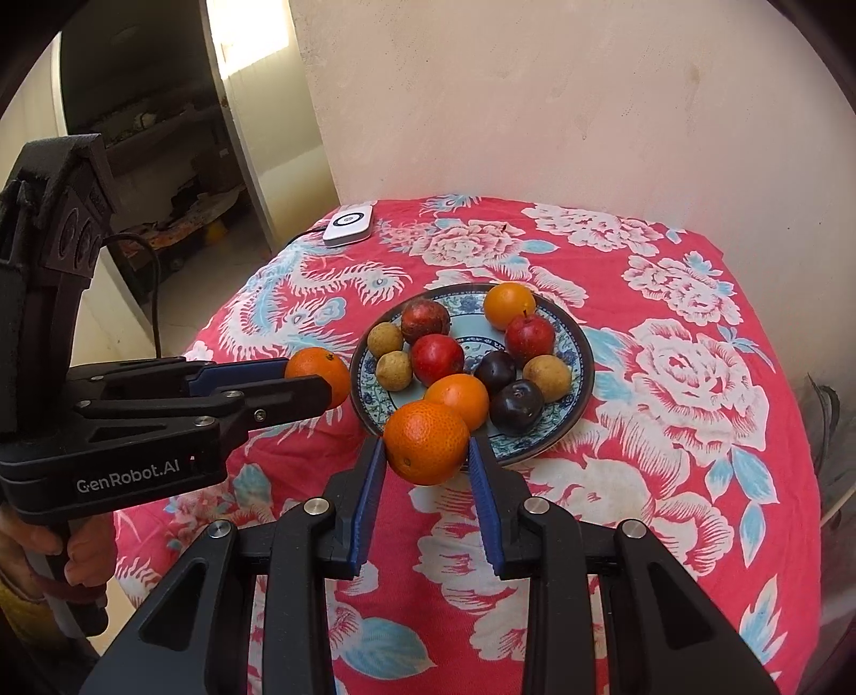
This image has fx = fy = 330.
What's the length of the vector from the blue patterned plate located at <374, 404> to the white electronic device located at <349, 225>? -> Around 280 mm, point to point.
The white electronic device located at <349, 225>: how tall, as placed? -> It's 19 mm tall.
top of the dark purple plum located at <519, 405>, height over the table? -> It reaches 30 mm.
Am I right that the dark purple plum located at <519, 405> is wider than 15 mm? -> yes
